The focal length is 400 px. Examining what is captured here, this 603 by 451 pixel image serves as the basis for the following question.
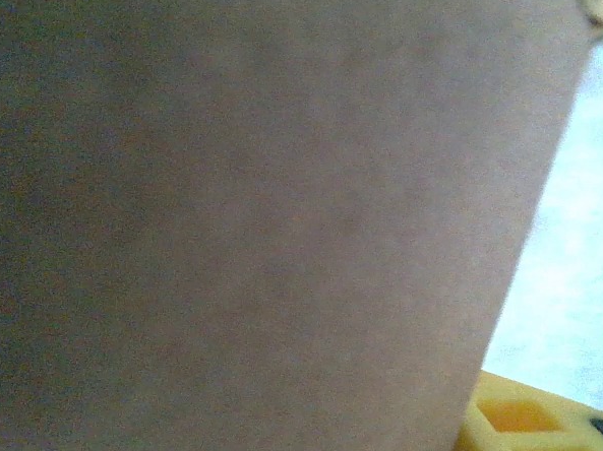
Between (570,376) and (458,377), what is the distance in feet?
1.42

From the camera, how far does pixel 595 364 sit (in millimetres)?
394

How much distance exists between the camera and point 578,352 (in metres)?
0.38

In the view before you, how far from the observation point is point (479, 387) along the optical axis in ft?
0.24

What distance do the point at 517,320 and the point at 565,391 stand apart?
114 millimetres

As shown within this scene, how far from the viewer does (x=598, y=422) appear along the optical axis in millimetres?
61

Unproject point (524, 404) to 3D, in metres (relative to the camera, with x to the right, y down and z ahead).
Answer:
(0.039, 0.032, 0.069)

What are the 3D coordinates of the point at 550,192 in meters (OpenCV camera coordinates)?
(0.210, -0.028, 0.334)

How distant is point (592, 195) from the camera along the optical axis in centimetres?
34.7

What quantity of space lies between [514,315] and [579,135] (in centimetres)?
16.2

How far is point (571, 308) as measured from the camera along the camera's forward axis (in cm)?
36.9

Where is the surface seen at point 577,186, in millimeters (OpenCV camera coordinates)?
(238, -34, 340)

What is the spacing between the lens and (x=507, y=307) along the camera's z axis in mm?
347

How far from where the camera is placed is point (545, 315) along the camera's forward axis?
36.2 cm

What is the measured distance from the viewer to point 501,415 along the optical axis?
7.0 cm
